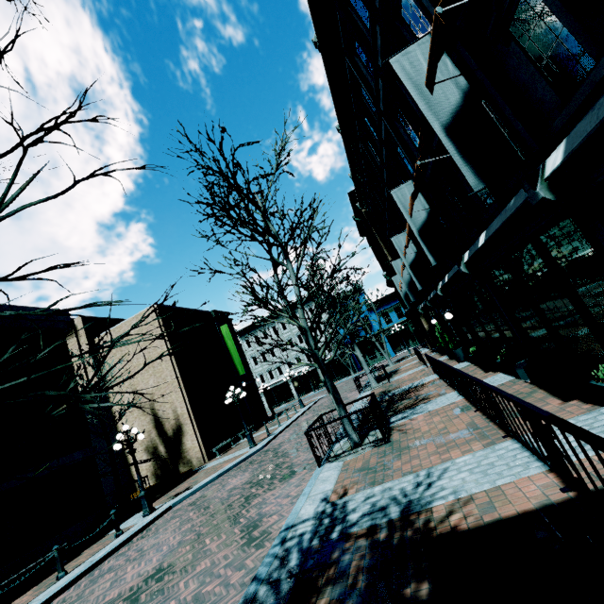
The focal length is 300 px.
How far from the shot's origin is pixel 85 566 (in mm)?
9055

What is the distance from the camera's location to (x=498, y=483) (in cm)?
420

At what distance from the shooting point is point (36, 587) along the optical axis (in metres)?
9.34

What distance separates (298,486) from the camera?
8.12 metres

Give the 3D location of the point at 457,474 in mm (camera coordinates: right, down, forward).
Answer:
(2528, 2805, 4918)

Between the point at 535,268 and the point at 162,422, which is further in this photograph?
the point at 162,422

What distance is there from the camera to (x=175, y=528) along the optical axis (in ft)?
30.8

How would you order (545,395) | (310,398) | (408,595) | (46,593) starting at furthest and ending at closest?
(310,398) > (46,593) > (545,395) > (408,595)

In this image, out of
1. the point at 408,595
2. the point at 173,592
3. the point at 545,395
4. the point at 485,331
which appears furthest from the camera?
the point at 485,331

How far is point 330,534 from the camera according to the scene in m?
4.83

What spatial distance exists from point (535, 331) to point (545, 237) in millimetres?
3378

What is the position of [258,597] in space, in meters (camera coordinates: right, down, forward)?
(-0.59, 4.01, 4.09)

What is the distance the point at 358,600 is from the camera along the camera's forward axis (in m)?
3.34

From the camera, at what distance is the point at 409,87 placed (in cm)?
513

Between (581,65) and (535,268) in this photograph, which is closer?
(581,65)

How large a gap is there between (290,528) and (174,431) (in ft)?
59.4

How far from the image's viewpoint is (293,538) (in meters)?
5.24

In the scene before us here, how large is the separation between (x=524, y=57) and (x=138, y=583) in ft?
38.8

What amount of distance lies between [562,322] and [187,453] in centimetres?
2160

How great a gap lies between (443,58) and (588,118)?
2.77 m

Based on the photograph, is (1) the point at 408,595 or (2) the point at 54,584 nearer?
(1) the point at 408,595

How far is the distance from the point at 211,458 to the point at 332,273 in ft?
59.9

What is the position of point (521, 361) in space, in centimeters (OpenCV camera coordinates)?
(600, 164, 826)
